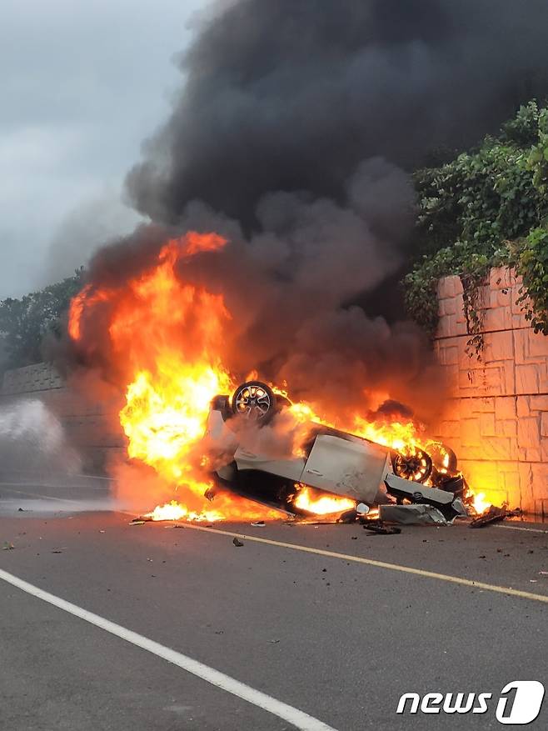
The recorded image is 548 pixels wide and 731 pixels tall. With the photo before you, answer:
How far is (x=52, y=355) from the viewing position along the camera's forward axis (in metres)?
17.6

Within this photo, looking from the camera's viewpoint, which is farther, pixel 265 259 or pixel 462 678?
pixel 265 259

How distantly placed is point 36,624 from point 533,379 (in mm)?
8985

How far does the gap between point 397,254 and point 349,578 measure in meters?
9.20

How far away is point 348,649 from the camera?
19.0 ft

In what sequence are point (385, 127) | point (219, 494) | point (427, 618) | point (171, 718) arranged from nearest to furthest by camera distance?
point (171, 718)
point (427, 618)
point (219, 494)
point (385, 127)

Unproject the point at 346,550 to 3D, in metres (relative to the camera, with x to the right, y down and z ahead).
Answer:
(0.81, 2.07, 10.23)

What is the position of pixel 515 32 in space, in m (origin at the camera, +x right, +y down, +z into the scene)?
(4.91, -6.78, 18.64)

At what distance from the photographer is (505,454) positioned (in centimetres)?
1403

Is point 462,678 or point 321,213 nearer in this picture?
point 462,678

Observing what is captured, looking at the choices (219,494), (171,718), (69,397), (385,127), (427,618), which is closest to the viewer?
(171,718)

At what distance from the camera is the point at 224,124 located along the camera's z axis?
17.1 meters

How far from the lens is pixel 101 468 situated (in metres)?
31.3

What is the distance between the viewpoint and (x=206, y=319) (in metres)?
14.8

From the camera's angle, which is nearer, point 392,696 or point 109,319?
point 392,696

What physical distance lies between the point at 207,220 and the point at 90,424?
18169mm

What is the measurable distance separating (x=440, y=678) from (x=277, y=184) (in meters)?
12.8

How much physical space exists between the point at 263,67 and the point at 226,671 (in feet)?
47.3

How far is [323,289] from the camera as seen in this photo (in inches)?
603

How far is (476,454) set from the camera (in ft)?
48.0

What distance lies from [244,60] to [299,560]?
11.5 meters

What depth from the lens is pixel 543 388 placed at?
13.4 m

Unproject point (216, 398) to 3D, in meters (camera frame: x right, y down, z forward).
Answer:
(-0.86, 0.50, 13.67)
